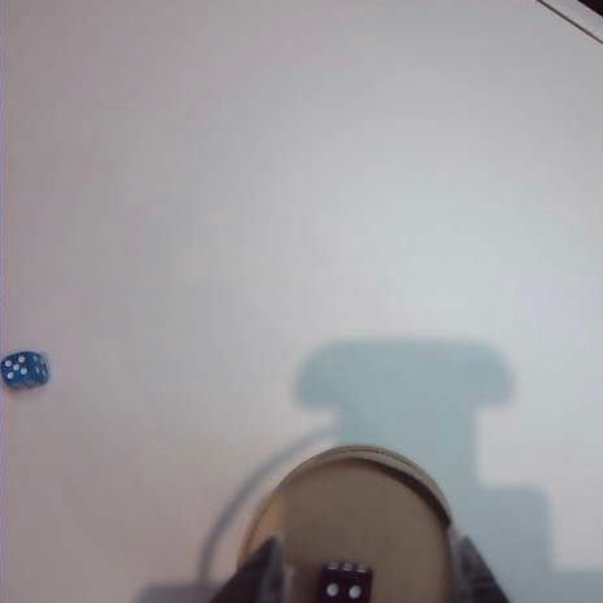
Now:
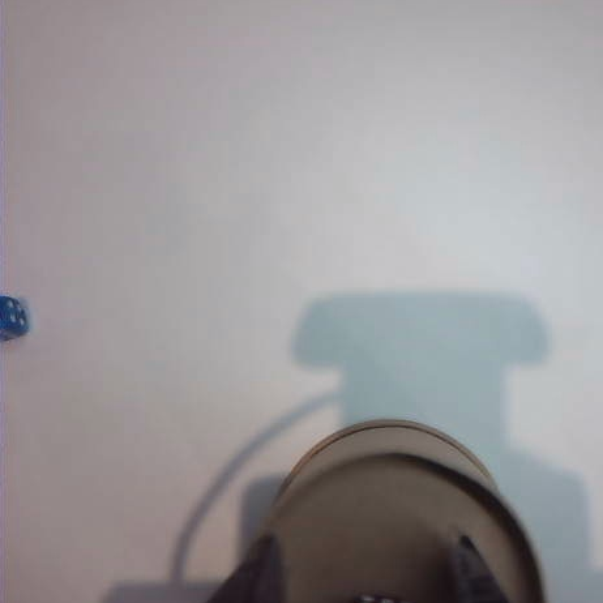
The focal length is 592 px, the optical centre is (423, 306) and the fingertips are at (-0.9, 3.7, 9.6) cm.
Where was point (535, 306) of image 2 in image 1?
[501, 352]
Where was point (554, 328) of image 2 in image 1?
[516, 371]
